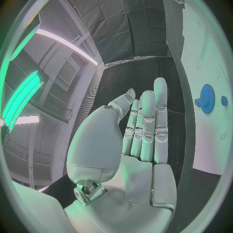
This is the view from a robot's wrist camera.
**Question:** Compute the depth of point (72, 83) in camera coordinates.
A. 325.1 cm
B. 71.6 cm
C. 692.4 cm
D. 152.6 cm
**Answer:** D

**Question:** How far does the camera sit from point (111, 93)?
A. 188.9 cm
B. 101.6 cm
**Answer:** B

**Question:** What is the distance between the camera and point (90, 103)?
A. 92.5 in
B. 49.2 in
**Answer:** B

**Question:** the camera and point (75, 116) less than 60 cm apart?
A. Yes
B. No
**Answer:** B

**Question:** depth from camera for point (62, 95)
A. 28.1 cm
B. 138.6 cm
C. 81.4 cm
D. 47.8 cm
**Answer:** B

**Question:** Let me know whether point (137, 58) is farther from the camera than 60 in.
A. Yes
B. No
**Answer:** B

